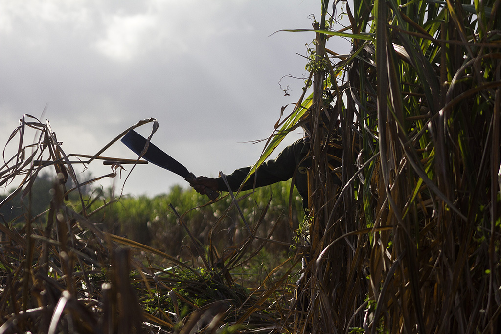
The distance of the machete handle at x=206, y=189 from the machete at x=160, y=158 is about 0.33 meters.
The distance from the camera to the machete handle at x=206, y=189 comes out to 2.82 meters.
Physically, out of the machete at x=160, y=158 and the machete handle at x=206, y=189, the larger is the machete.
